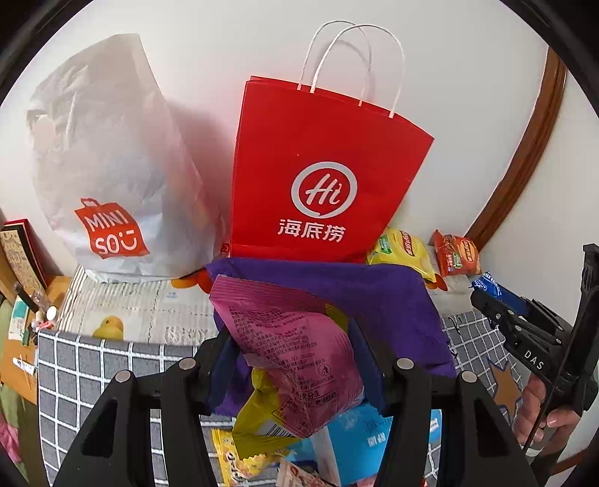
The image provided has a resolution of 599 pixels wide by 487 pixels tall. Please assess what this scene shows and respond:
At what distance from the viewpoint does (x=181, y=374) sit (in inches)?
2.61

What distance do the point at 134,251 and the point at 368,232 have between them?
0.324 meters

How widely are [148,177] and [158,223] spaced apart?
0.057m

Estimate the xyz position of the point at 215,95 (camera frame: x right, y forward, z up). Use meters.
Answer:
(-0.109, 0.242, 0.226)

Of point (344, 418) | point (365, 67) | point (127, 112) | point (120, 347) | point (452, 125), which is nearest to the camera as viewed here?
point (127, 112)

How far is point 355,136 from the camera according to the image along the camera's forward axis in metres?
0.221

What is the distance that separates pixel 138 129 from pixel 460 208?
677mm

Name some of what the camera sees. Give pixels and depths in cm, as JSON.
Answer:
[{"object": "purple cloth", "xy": [374, 296], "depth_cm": 37.5}, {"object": "red paper bag", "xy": [322, 180], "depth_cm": 26.3}, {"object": "white Miniso bag", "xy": [109, 180], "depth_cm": 15.4}]

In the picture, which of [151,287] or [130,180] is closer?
[130,180]

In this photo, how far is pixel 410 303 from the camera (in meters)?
0.371

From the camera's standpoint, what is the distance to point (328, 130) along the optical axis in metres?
0.215

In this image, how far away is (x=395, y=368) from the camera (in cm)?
7.0

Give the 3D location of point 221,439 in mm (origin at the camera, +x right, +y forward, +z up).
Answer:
(-78, 182, -191)

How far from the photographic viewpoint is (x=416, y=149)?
0.755 ft

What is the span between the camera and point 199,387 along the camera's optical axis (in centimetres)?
6.6

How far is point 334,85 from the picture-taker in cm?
26.1

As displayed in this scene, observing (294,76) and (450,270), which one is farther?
(450,270)
